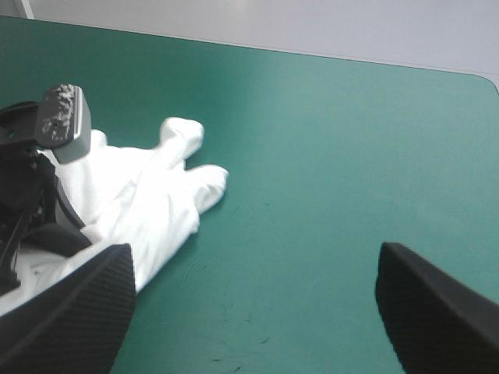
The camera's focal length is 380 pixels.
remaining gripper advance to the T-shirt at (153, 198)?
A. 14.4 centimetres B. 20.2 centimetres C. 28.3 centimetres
C.
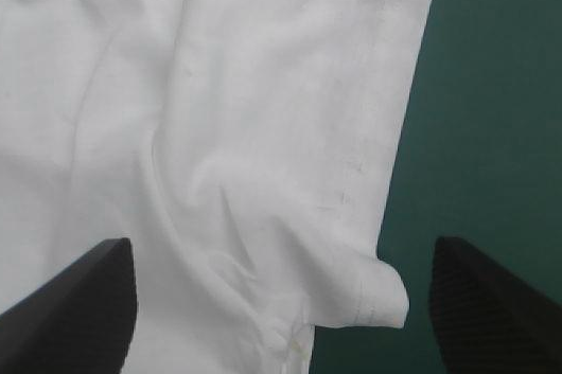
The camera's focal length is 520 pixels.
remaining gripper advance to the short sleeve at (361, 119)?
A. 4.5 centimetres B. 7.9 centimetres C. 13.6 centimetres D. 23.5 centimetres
C.
